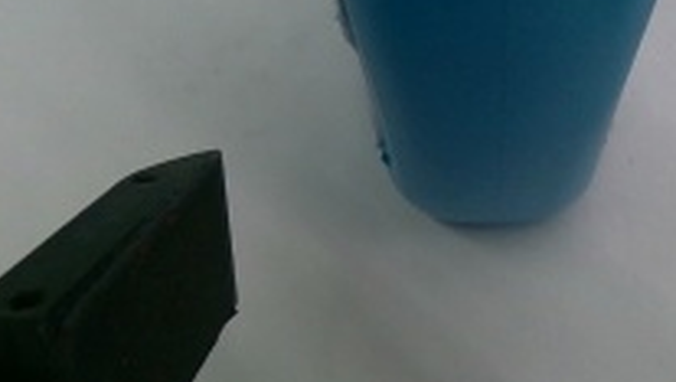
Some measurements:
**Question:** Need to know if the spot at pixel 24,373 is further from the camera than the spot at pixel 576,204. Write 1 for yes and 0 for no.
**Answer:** 0

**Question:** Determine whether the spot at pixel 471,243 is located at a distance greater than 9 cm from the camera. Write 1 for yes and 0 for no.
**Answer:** 1

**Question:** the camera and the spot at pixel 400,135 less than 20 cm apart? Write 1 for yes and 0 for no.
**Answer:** 1

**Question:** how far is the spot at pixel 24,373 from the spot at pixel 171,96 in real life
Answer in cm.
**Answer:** That's roughly 10.9 cm.

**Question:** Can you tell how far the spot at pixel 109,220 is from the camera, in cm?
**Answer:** It's about 8.3 cm away.

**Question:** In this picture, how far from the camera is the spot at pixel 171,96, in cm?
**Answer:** 16.9 cm from the camera.

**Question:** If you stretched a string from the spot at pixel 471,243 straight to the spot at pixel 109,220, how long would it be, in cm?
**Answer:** Around 7.9 cm.

